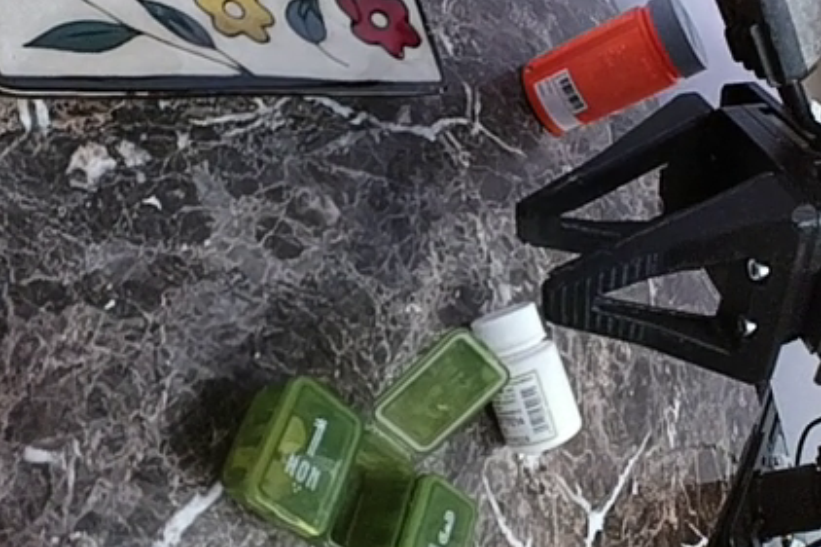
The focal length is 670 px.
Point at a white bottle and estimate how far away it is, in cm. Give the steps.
Position in the image: (539, 413)
Endpoints: (504, 310), (550, 448)
Span in the image = √((550 − 504)² + (448 − 310)²) = 145 px
True span ≈ 6.0 cm
Depth = focal length × true span ÷ span in the image = 670 × 6.0 ÷ 145 = 27.7 cm
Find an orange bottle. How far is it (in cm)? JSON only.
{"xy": [642, 51], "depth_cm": 35.1}
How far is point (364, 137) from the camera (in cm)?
27.3
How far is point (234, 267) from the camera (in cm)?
20.5
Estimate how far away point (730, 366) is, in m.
0.187
